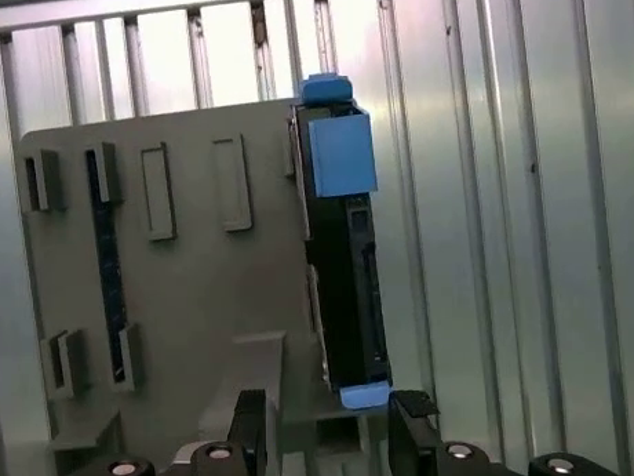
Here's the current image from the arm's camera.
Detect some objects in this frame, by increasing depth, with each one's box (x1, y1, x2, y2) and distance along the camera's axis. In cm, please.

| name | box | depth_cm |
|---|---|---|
| black and blue module | [294, 76, 390, 399] | 18.3 |
| dark blue circuit board | [85, 150, 127, 382] | 32.2 |

